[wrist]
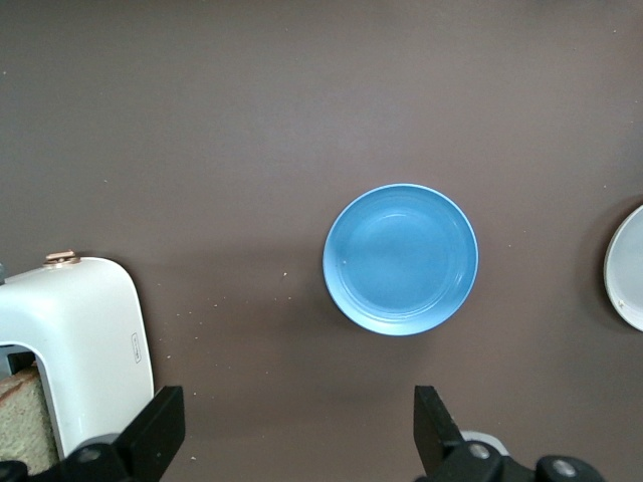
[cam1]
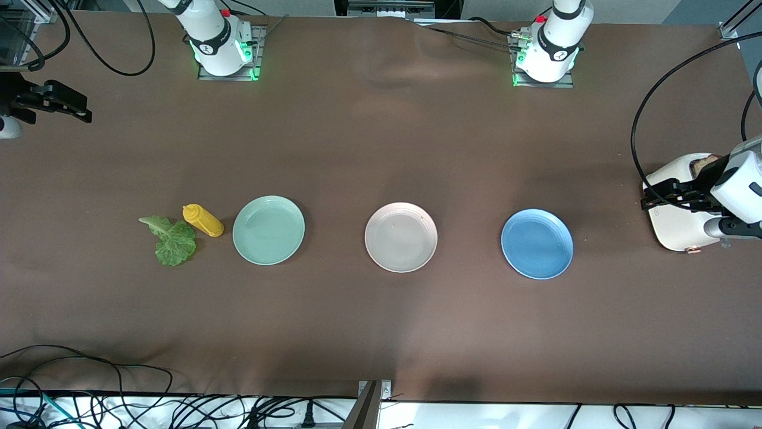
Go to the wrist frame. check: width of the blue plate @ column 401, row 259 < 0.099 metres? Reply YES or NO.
NO
